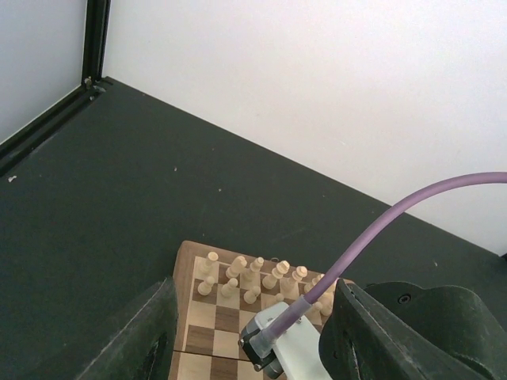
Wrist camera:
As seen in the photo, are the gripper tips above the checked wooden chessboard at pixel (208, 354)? yes
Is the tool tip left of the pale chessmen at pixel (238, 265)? no
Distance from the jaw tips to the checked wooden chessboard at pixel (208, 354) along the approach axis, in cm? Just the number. 15.4
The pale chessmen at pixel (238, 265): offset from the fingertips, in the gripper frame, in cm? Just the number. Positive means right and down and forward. (-2.4, +18.3, +24.5)
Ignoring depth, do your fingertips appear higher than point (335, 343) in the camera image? yes
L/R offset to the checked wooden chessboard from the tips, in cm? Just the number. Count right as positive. -5.2
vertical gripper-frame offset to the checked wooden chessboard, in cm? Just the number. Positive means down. +23.2
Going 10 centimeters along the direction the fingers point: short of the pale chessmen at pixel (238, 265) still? yes
